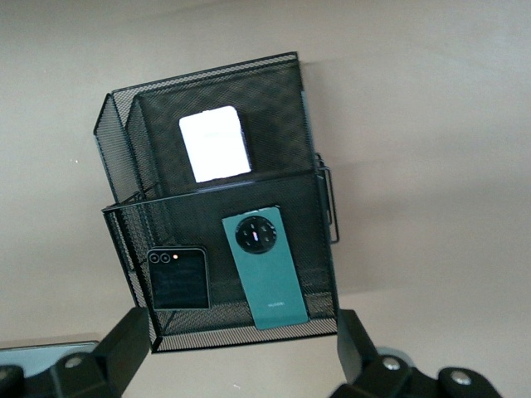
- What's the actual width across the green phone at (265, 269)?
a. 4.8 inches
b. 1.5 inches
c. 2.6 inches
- c.
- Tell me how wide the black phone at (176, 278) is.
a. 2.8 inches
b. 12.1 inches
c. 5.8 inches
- a.
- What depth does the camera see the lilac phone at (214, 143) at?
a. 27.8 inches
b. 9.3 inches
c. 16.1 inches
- c.
